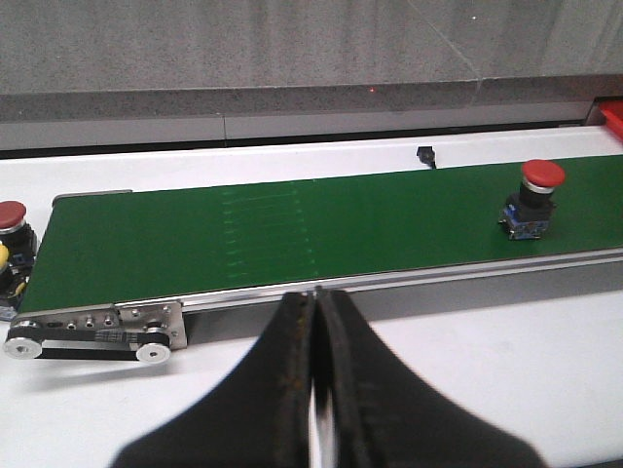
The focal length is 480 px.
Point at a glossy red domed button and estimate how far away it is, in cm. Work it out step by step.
Location: (543, 173)
Opposite edges: (523, 173), (564, 173)
Apparent size = 564 - 523 = 41 px
Physical size ~ 3.8 cm
Depth = focal length * physical size / apparent size = 480 * 3.8 / 41 = 44.5 cm
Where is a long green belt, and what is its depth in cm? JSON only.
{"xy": [115, 248], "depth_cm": 44.4}
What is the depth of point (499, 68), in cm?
70.5
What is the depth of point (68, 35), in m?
0.736
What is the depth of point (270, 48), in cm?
73.3
